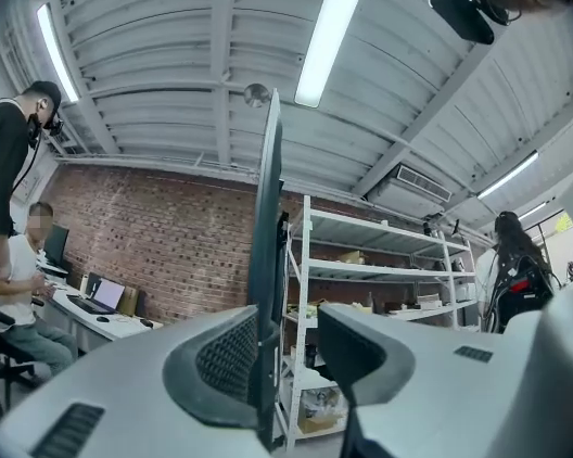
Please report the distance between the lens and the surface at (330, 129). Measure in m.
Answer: Its depth is about 1.652 meters.
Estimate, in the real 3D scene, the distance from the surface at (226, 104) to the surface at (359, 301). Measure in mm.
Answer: Straight line: 2657 millimeters.
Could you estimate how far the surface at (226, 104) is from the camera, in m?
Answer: It's about 1.392 meters away.
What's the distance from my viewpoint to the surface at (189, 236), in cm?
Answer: About 166.1 centimeters from the camera.
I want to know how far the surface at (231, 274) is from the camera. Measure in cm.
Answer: It's about 162.0 centimeters away.
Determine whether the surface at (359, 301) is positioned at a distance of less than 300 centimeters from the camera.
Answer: Yes
